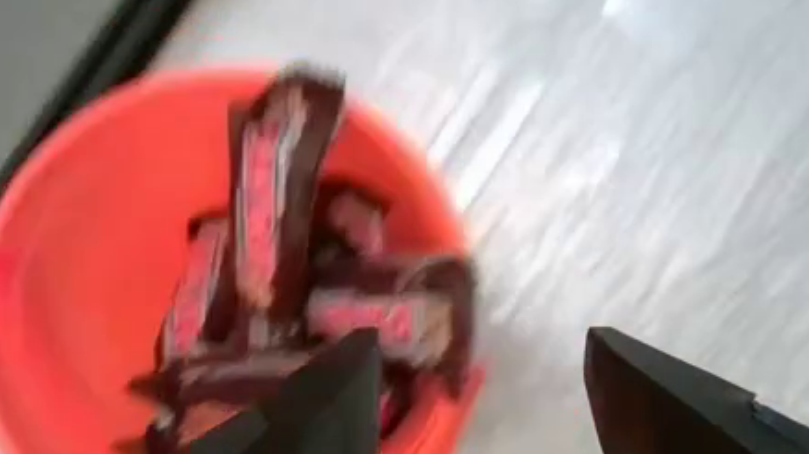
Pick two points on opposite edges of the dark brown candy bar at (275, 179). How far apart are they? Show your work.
Physical size ≈ 9.1 cm
Edge pixels: (243, 352), (297, 69)
Size in the image = √((297 − 243)² + (352 − 69)²) = 288 px
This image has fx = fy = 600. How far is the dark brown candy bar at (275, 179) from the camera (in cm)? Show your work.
Distance = focal length × physical size ÷ size in the image = 600 × 9.1 ÷ 288 = 19.0 cm
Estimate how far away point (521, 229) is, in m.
0.286
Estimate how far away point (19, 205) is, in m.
0.178
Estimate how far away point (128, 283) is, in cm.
22.3
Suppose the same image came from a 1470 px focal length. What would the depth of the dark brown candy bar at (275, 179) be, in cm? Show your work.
Distance = focal length × physical size ÷ size in the image = 1470 × 9.1 ÷ 288 = 46.4 cm
